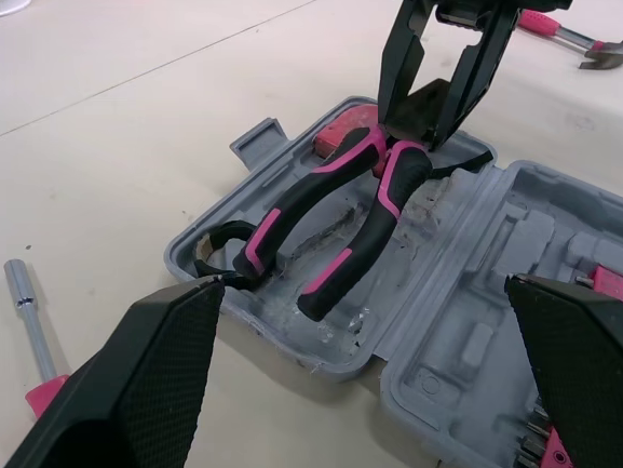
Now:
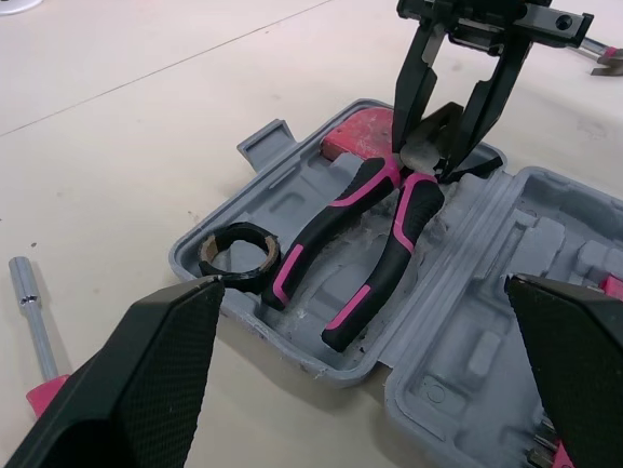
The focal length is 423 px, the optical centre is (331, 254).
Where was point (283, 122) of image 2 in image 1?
[275, 121]
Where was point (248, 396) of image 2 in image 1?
[246, 391]
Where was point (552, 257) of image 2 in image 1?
[542, 249]
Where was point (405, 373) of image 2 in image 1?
[400, 365]
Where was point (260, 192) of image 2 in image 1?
[254, 191]
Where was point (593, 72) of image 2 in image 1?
[581, 66]
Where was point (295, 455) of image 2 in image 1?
[293, 448]
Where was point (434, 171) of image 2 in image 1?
moved
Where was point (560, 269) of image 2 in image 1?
[551, 261]
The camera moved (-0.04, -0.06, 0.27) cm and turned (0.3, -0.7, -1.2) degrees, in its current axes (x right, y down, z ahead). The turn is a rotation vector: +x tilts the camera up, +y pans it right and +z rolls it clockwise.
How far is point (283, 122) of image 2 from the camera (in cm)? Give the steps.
In image 1: (275, 121)
Lens distortion: small
Corrected for the turn = (275, 121) rotated by (-0.3, 0.7, 1.2) degrees = (283, 123)
Disparity in y = 123 - 122 = 1 px, too small to triangulate
Depth by eye ≈ 28.3 cm
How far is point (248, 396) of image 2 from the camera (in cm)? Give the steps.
In image 1: (246, 391)
Lens distortion: small
Corrected for the turn = (246, 391) rotated by (-0.3, 0.7, 1.2) degrees = (248, 391)
Disparity in y = 391 - 396 = -5 px, too small to triangulate
Depth by eye ≈ 18.2 cm
